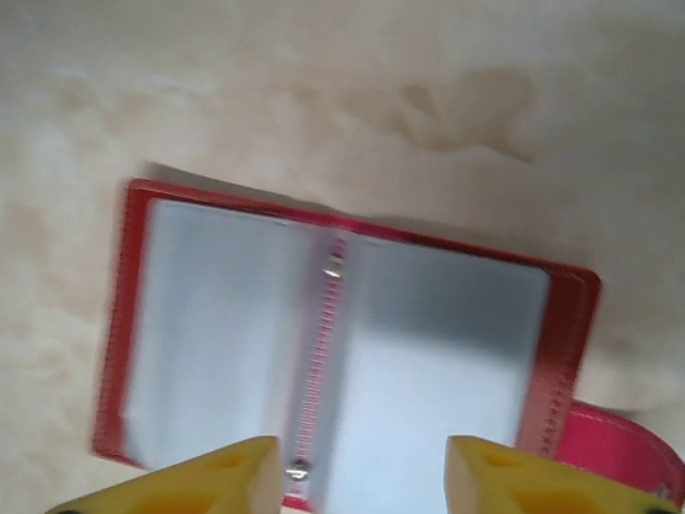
how far behind the spot at pixel x=482, y=80, depth-wise, is the spot at pixel x=110, y=427? -> ~4.2 cm
If I drew a straight line from the spot at pixel x=110, y=427 to the spot at pixel x=371, y=348, how long would it be? -> ~10.9 cm
Estimate depth: the spot at pixel x=371, y=348. -> ~15.5 cm
